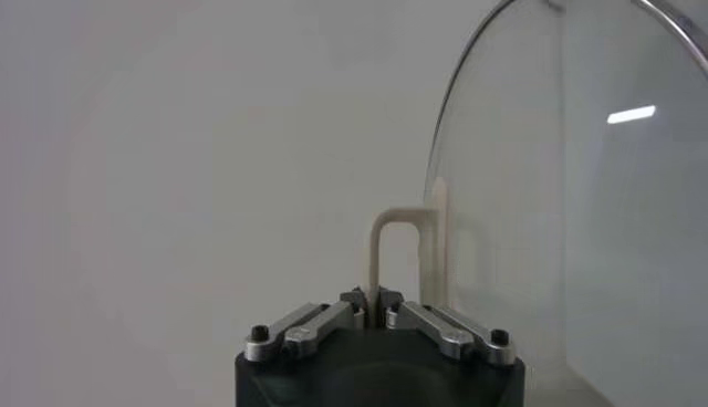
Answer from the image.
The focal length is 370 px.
<question>Could you check if the point at 328,164 is closer to the camera than 130cm? (Y/N)</question>
<answer>Y</answer>
<question>Tell me the distance from the camera to the point at 303,227.</question>
<answer>58.3cm</answer>
<question>The point at 29,281 — depth?</question>
<answer>60.1cm</answer>
